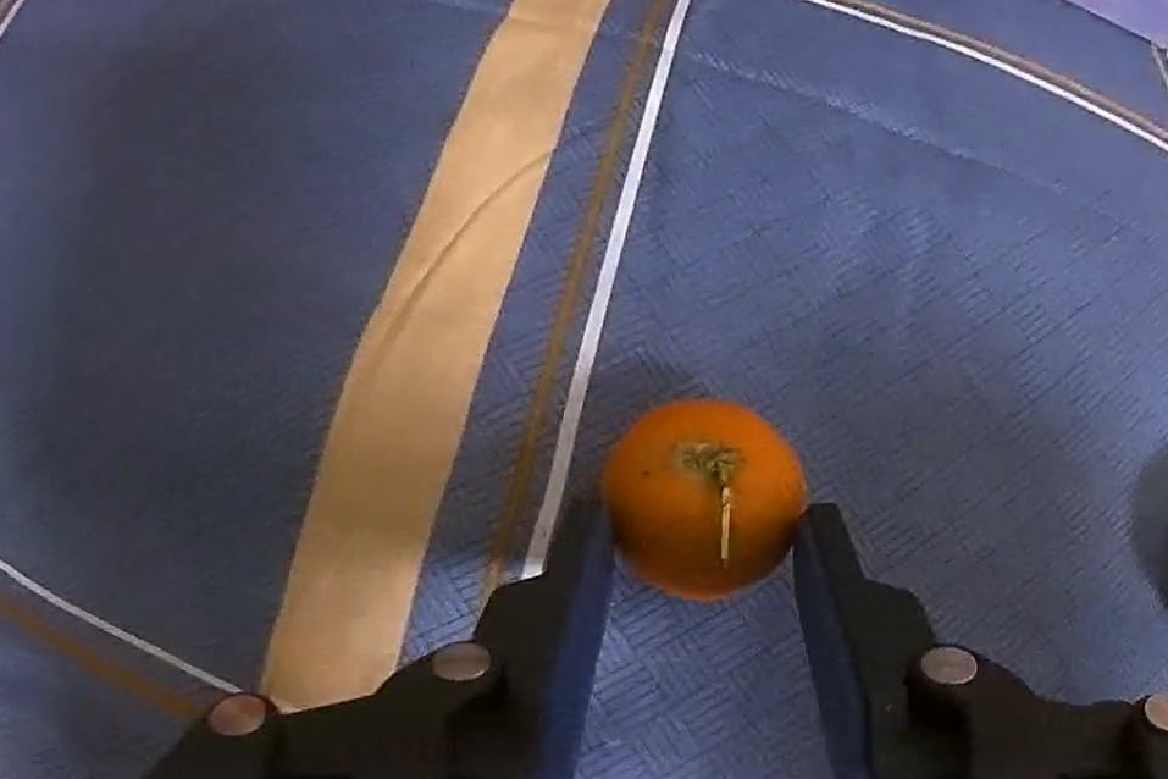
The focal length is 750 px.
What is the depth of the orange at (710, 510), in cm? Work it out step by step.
True size ≈ 3.3 cm
Edges: (678, 401), (734, 590)
Size in pixels = √((734 - 678)² + (590 - 401)²) = 197 px
Depth = focal length × true size / size in pixels = 750 × 3.3 / 197 = 12.6 cm
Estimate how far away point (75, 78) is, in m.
0.16
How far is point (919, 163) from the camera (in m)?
0.19
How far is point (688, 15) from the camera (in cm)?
20.2
